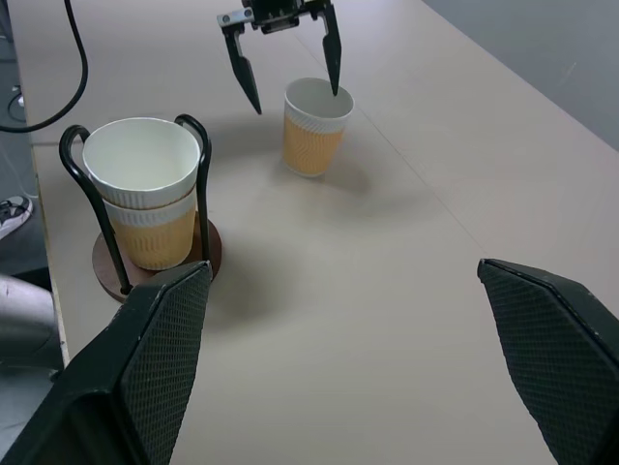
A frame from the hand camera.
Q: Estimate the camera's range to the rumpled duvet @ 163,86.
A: I can't answer that: there isn't a rumpled duvet in the photo.
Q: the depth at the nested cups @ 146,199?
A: 23.2 centimeters
